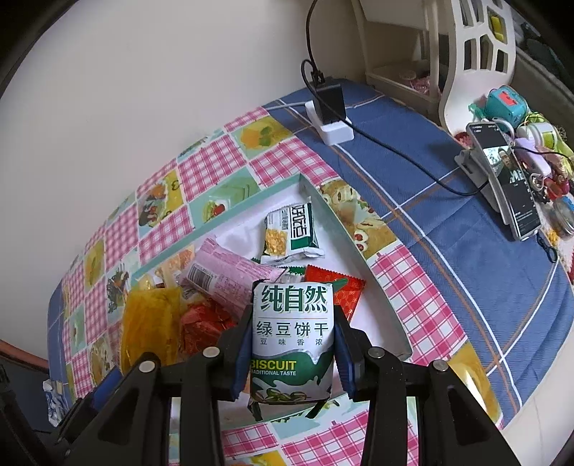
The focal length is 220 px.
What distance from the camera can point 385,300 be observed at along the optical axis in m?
0.177

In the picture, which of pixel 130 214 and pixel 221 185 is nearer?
pixel 221 185

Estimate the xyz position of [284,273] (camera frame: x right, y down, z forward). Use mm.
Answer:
(-6, 19, 200)

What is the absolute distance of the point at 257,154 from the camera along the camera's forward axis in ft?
1.127

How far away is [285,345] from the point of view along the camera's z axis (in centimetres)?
9.6

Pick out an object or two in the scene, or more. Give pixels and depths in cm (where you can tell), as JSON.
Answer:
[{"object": "power strip", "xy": [338, 134], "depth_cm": 29.4}, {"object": "stand", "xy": [485, 181]}, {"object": "green-white packet", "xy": [290, 232], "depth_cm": 22.5}, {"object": "red packet", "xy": [346, 294], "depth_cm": 20.2}, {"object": "pink packet", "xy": [230, 272], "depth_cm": 18.9}, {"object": "green-and-white biscuit packet", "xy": [292, 333], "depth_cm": 9.9}]

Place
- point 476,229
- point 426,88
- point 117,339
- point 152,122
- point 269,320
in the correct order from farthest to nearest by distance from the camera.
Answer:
1. point 426,88
2. point 152,122
3. point 117,339
4. point 476,229
5. point 269,320

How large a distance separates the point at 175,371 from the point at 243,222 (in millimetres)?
230

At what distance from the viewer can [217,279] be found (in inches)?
7.43

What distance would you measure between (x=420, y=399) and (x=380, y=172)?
26.9 centimetres

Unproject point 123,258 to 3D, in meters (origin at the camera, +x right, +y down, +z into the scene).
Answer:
(-0.327, 0.013, 0.341)

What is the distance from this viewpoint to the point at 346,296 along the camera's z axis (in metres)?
0.200

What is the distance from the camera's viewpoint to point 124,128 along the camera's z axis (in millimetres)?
306

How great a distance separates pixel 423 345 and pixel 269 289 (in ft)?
0.525

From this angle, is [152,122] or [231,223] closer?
[231,223]

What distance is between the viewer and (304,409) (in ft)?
0.492

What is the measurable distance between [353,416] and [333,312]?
0.141m

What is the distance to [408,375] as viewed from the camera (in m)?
0.067
